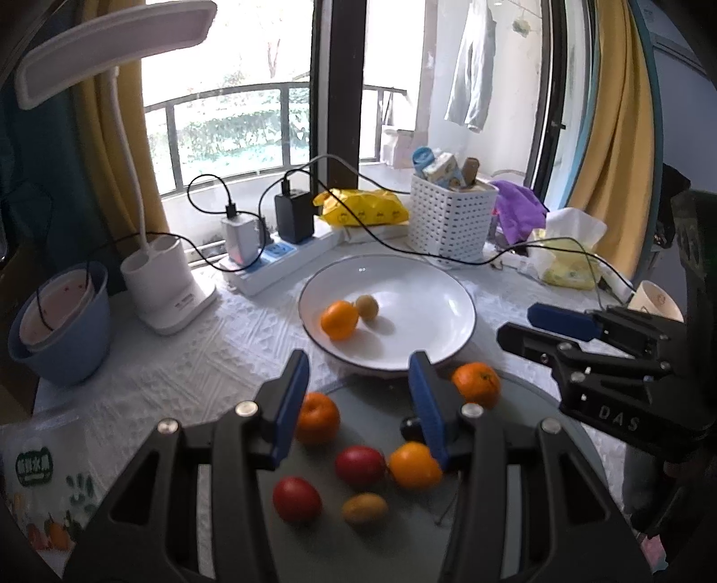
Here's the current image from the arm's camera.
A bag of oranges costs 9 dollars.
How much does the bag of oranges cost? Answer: 9 dollars
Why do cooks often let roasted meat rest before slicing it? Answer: Resting helps the meat hold on to more of its juices when it is cut.
How much is the distance from the spot at pixel 426,170 to the dark round tray at 529,404 (centimetres)? Answer: about 28.4cm
what depth is the spot at pixel 351,69 at
In centimetres, please. Answer: about 33.3cm
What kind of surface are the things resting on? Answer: They are on a table covered with a white textured cloth.
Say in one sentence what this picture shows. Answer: It shows dark gripper jaws in front of fruit on a plate and a round tray, on a table near a window.
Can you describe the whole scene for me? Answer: A table by a window holds a white plate and a grey round tray with orange, red and brownish fruits on them. Behind them are a desk lamp, a power strip with chargers, a white basket and some bags. Dark gripper jaws with blue tips reach in from the front, and another dark gripper is at the right.
Say which is nearer to the lens: the dark round tray at 529,404 or the spot at pixel 145,224. Answer: the dark round tray at 529,404
